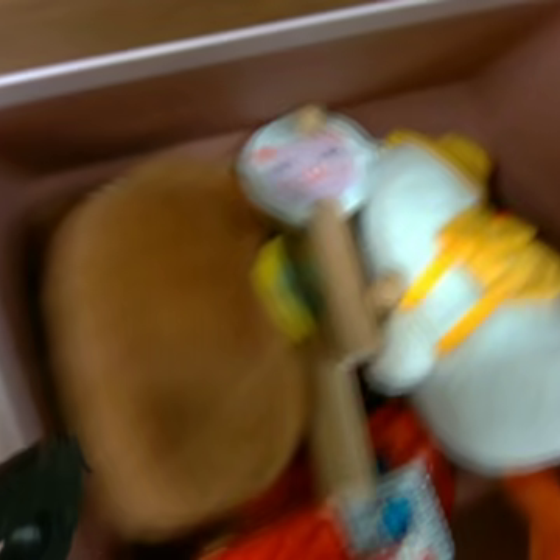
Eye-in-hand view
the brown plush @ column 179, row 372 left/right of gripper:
left
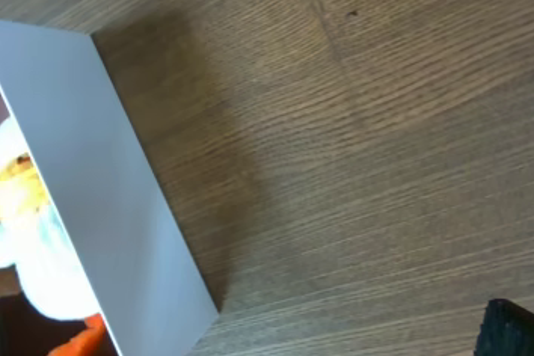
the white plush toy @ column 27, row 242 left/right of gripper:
left
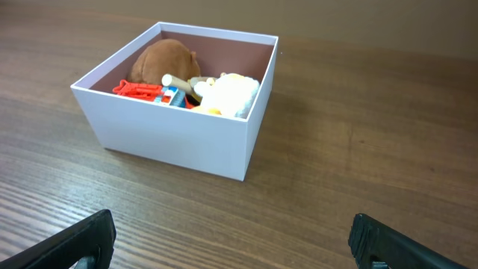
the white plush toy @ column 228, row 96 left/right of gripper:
left
